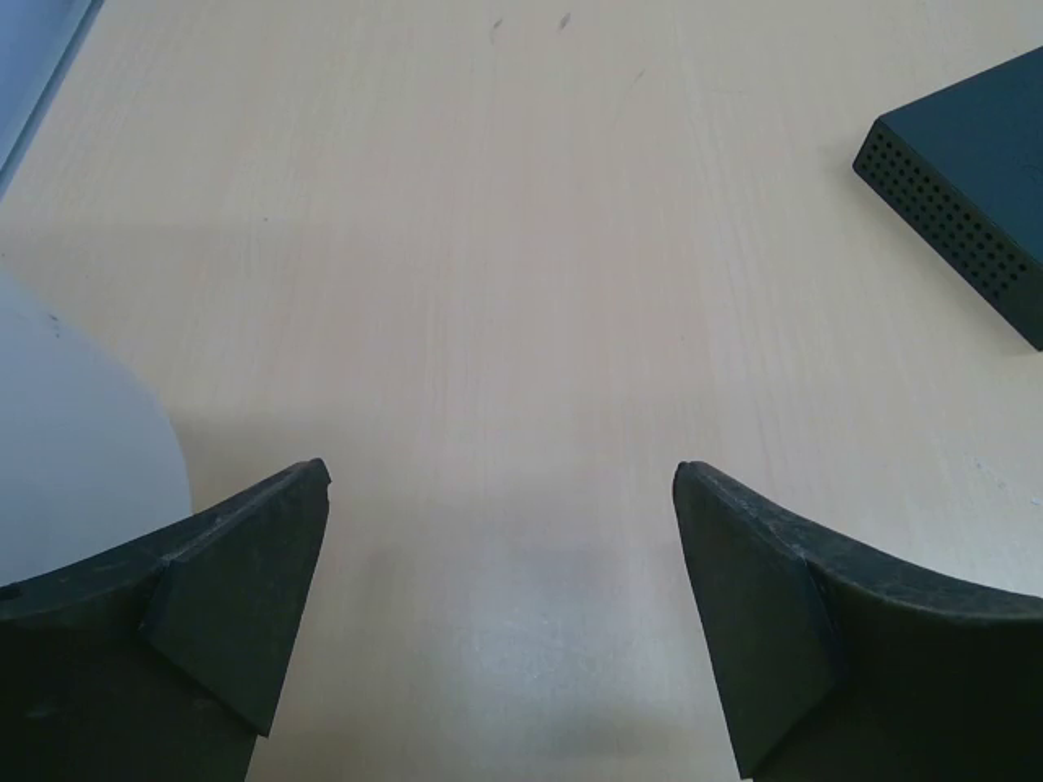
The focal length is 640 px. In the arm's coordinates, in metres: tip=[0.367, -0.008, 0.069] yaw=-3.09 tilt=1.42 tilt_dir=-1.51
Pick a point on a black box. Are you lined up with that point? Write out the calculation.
Black box: pixel (954, 158)
Spot straight below the gripper: (519, 538)
Offset right in the picture ≈ 0.153 m
Offset up in the picture ≈ 0.121 m
Picture right, in the arm's axes = (cos(yaw), sin(yaw)) = (cos(-3.09), sin(-3.09)) = (-0.999, -0.052)
Picture up, in the arm's axes = (-sin(yaw), cos(yaw)) = (0.052, -0.999)
Move = offset right · picture right + offset up · picture up = 0.153 · (-0.999, -0.052) + 0.121 · (0.052, -0.999) = (-0.147, -0.129) m
Goal = tip + move = (0.367, -0.008) + (-0.147, -0.129) = (0.220, -0.137) m
Length of the move = √((-0.147)² + (-0.129)²) = 0.196 m
Lined up (within 0.02 m)? 0.196 ≥ 0.02, so no
